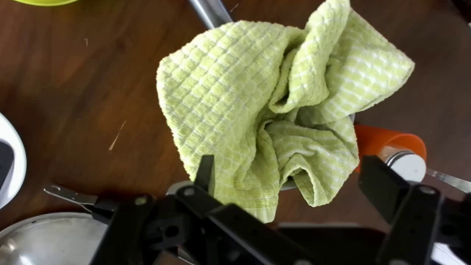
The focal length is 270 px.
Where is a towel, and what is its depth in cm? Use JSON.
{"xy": [265, 83], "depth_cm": 22.1}
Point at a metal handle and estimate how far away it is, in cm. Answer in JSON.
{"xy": [211, 20], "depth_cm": 22.0}
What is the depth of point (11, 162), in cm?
26.7
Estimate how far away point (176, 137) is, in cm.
19.6
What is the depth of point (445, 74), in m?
0.403
